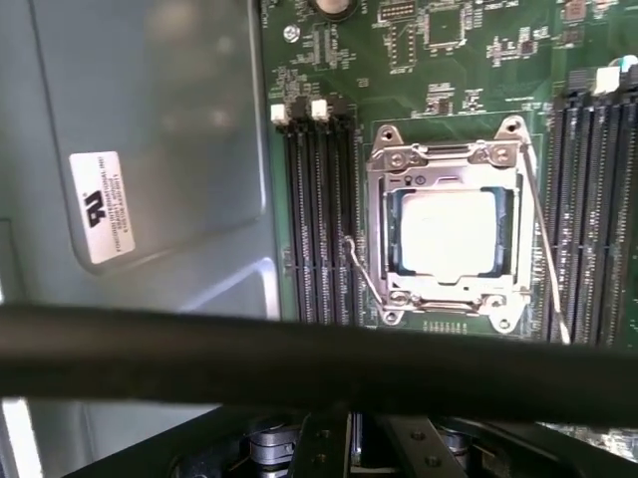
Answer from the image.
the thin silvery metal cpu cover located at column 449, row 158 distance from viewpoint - 17.9 cm
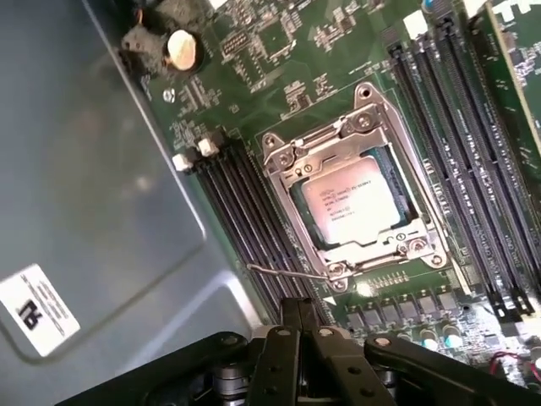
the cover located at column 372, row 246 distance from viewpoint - 17.9 cm
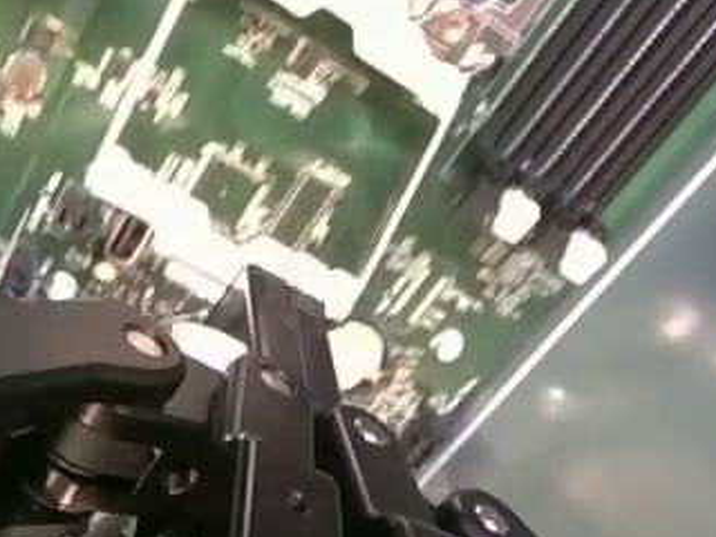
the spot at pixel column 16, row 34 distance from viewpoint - 18.4 cm
